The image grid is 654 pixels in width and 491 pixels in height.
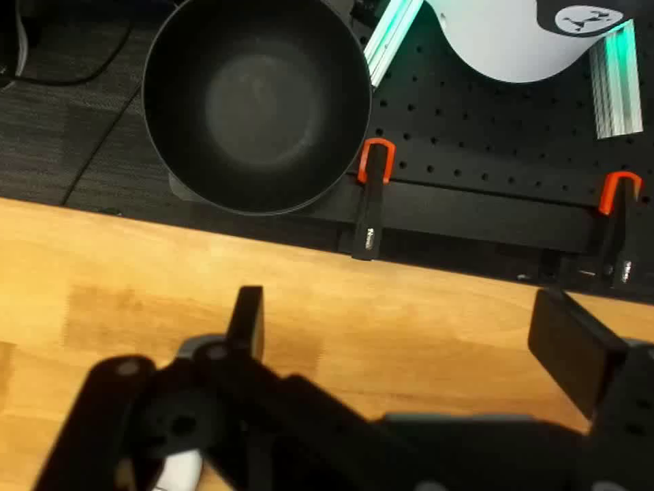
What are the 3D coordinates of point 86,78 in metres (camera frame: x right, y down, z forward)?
(-0.679, -0.472, 1.377)

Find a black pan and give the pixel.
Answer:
(258, 103)

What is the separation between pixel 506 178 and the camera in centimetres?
52.6

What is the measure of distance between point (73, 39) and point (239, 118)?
1163mm

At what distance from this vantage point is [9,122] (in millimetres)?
1370

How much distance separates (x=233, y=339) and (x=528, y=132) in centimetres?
48.5

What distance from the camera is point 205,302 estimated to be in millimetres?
527

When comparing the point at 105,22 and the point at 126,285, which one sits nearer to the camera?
the point at 126,285

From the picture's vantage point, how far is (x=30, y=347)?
1.694 ft

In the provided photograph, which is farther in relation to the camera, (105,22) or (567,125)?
(105,22)

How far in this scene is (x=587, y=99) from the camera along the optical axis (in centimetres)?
53.3

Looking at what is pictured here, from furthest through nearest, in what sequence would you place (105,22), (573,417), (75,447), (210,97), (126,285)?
(105,22) > (573,417) > (126,285) > (210,97) > (75,447)

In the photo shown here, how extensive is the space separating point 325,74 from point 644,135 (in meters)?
0.342

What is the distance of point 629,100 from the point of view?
0.514 meters

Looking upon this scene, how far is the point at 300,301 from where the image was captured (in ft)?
1.755

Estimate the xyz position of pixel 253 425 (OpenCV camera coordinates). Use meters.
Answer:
(-0.014, 0.034, 0.093)

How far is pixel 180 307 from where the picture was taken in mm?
525
